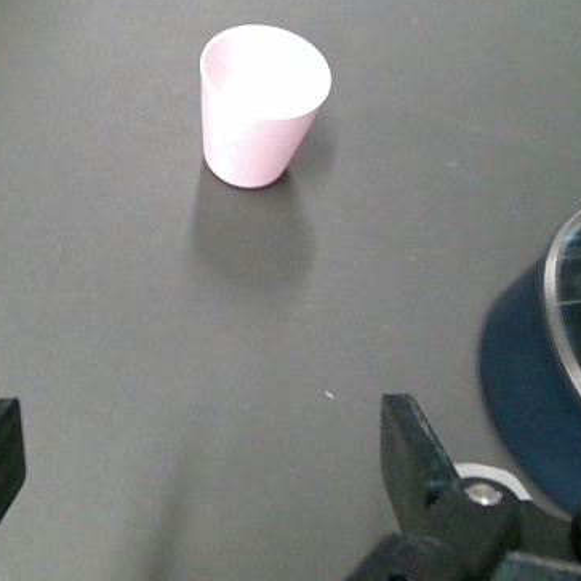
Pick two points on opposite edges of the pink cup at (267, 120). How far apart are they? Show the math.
True size ~ 9.7 cm
Endpoints: (264, 25), (269, 182)
Size in the image = sqrt((269 - 264)**2 + (182 - 25)**2) = 157 px
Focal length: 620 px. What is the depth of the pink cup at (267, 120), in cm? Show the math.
Depth = focal length * true size / size in the image = 620 * 9.7 / 157 = 38.3 cm
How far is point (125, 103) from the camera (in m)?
0.431
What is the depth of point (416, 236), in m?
0.408
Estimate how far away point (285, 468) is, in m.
0.314
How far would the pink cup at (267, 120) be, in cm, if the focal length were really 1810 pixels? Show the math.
Depth = focal length * true size / size in the image = 1810 * 9.7 / 157 = 111.8 cm
